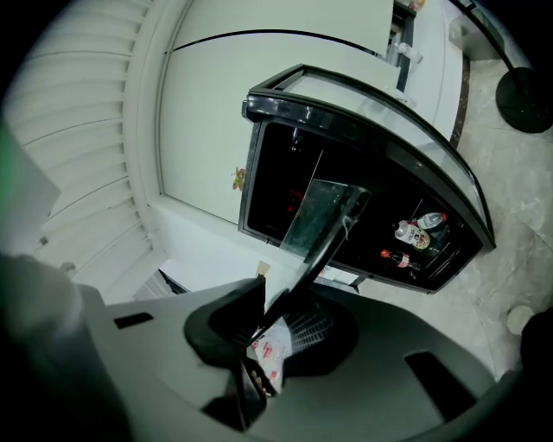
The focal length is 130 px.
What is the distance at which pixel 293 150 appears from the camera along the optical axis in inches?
13.13

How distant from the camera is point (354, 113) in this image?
16.3 cm

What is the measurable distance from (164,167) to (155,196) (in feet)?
1.466

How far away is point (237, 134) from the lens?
87.9 centimetres

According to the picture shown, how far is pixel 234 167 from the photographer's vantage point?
1.030m

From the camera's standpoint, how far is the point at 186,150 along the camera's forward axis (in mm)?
1051

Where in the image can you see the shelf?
[325,216]

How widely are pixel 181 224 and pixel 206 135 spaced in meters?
1.000

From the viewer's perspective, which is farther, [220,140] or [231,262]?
[231,262]

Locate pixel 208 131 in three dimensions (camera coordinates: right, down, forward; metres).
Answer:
(-0.577, -0.730, 0.912)

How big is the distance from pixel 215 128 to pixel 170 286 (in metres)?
6.617

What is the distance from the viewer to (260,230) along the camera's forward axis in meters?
0.432

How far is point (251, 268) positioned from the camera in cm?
132.0

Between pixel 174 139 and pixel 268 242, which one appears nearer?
pixel 268 242

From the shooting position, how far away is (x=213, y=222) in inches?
52.44

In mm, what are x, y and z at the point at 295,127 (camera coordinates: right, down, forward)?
(42, -199, 251)

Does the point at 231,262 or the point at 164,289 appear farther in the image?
the point at 164,289

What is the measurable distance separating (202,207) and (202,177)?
37.4 cm
